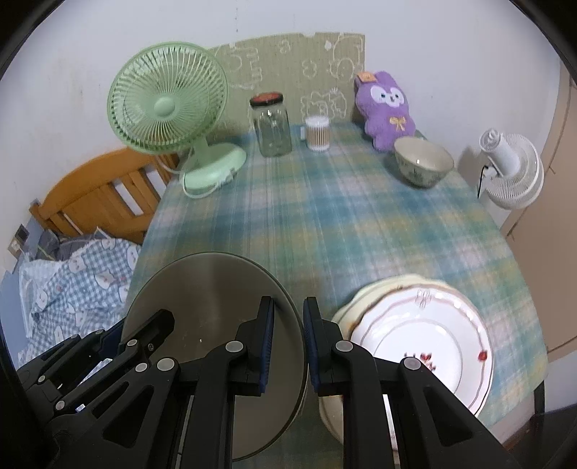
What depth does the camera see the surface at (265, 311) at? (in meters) 0.10m
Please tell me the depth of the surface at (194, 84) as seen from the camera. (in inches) 10in
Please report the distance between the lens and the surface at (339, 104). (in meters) 0.49m
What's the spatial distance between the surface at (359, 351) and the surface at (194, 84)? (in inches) 15in
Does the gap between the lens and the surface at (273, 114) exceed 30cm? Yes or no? yes
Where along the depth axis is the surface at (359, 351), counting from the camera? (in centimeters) 7cm
